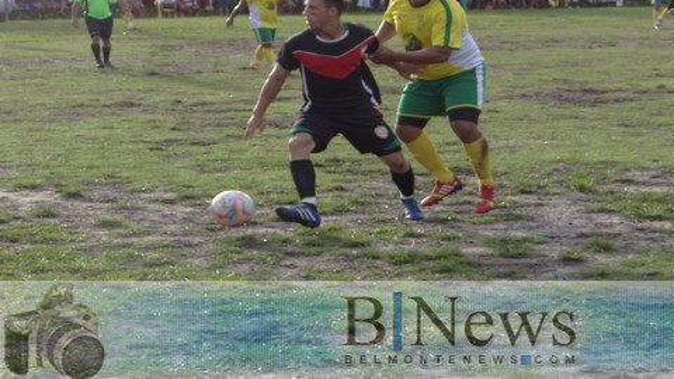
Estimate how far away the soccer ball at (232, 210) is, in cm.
935.9
